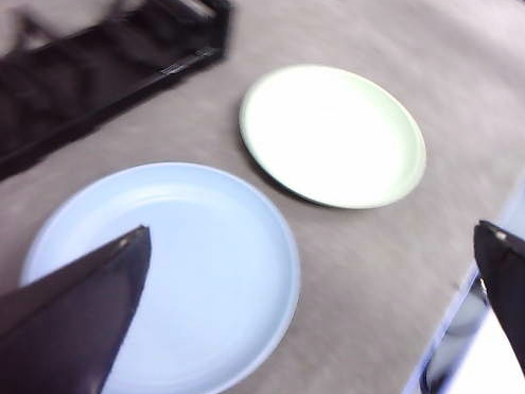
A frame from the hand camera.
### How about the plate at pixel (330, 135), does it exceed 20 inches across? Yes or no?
no

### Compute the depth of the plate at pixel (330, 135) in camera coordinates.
54.2 centimeters

